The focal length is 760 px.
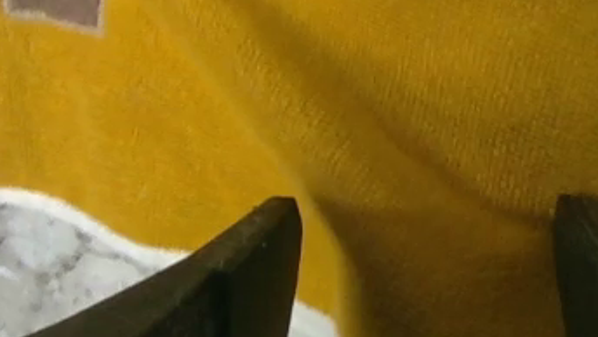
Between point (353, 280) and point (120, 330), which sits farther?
point (353, 280)

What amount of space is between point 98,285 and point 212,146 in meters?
0.087

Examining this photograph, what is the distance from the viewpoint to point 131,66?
0.206 m

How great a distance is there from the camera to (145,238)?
0.222 meters

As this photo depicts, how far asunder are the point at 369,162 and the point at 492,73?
0.108 ft

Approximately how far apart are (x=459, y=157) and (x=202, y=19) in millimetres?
67

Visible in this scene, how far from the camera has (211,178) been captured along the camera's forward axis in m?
0.197

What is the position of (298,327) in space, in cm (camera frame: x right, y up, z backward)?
(0.1, -4.2, -20.7)

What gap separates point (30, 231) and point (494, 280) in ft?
0.584

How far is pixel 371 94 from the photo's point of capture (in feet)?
0.515

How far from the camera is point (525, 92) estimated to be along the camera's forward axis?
136mm

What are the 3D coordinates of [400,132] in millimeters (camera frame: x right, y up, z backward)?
(21, 7, -155)

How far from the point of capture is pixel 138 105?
20.8 centimetres

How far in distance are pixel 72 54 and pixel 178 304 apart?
0.460ft

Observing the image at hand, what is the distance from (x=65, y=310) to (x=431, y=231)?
0.162m

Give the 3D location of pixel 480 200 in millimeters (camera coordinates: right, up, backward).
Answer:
(36, -7, -148)

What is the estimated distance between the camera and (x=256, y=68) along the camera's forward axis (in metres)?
0.169

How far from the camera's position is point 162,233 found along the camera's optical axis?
0.709 ft

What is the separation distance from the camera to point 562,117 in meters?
0.133
